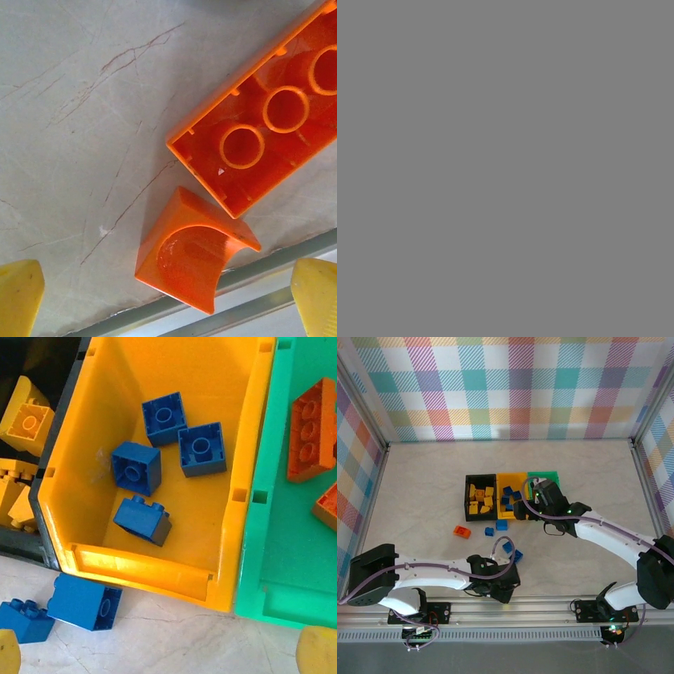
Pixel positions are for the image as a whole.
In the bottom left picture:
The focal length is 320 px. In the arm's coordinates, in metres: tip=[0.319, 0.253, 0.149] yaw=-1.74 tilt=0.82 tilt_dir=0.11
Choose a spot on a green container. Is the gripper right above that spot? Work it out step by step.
Green container: pixel (276, 565)
Going straight down, the gripper lands at: (212, 637)
Error right in the picture ≈ 0.047 m
Error up in the picture ≈ 0.046 m
Picture right, in the arm's axes = (cos(yaw), sin(yaw)) = (cos(-1.74), sin(-1.74)) = (-0.168, -0.986)
Picture up, in the arm's axes = (-sin(yaw), cos(yaw)) = (0.986, -0.168)
Move = error right * picture right + error up * picture up = 0.047 * (-0.168, -0.986) + 0.046 * (0.986, -0.168) = (0.037, -0.054) m
New position = tip + move = (0.319, 0.253) + (0.037, -0.054) = (0.356, 0.199) m
Distance to move = sqrt(0.037^2 + (-0.054)^2) = 0.065 m
Lined up (within 0.02 m)? 0.065 >= 0.02, so no
